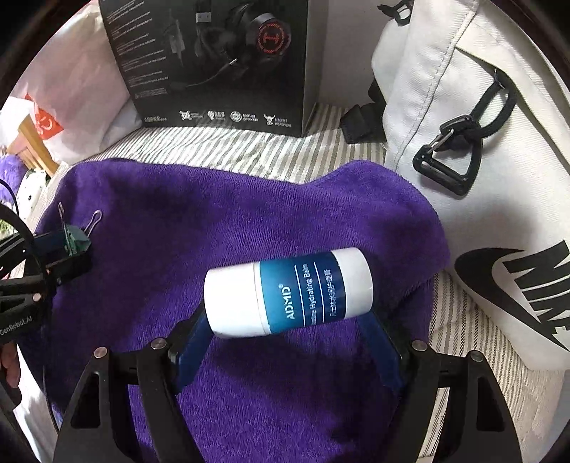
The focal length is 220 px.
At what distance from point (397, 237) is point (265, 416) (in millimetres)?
121

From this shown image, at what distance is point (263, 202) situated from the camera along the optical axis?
12.1 centimetres

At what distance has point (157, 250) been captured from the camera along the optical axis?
0.135 m

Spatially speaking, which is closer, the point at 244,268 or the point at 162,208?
the point at 244,268

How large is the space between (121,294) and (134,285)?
15 millimetres

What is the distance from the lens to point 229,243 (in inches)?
5.26

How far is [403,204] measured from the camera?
0.104 meters

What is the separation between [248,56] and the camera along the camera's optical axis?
0.122 metres

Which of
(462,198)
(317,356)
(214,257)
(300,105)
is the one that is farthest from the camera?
(300,105)

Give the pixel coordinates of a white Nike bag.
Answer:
(481, 171)

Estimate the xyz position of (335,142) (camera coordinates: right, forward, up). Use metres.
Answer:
(0.044, 0.193, 0.096)

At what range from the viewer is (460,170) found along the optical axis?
0.076m

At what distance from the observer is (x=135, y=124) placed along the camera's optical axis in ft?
0.673

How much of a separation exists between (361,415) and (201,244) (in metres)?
0.143

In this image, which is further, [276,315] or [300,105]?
[300,105]

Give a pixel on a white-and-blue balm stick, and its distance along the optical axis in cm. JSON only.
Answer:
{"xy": [285, 296], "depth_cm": 8.9}

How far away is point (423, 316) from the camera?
0.088 m

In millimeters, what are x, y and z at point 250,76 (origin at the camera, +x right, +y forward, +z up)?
(-32, 140, 136)

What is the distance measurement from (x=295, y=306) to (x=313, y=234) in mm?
46
